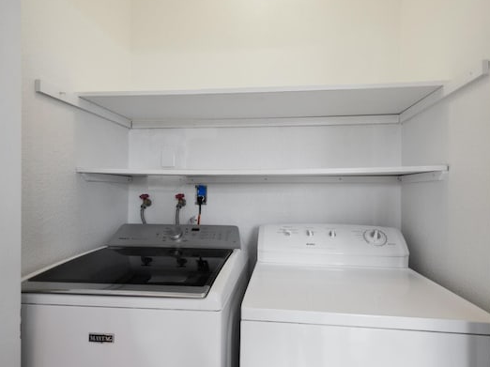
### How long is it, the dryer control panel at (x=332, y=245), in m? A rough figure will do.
Somewhere around 0.59 meters.

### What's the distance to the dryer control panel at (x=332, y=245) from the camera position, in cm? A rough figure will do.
Around 121 centimeters.

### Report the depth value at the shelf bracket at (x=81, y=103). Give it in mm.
Its depth is about 1179 millimeters.

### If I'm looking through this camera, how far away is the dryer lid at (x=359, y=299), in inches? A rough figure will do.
About 34 inches.

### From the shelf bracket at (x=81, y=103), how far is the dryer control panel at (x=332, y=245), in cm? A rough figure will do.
My estimate is 112 centimeters.

